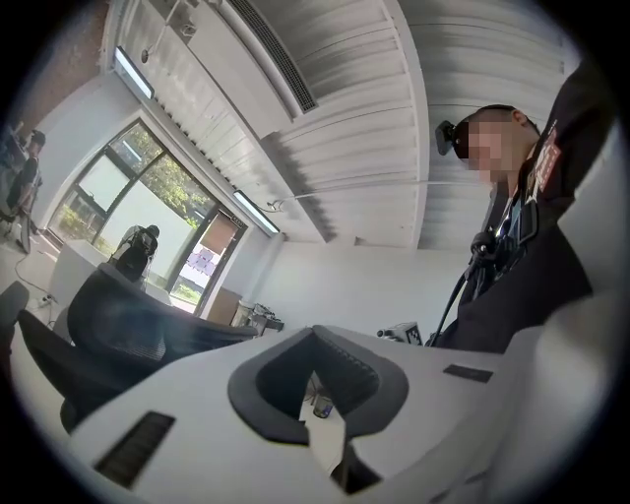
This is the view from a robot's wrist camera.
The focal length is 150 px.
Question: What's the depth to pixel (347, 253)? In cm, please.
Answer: 407.0

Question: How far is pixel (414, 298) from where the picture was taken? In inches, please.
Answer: 112.1

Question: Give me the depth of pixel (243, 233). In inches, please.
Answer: 187.4

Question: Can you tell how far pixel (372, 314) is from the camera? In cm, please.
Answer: 306.7

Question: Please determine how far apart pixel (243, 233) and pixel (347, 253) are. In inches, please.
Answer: 139.7

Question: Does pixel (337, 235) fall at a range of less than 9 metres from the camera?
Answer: yes

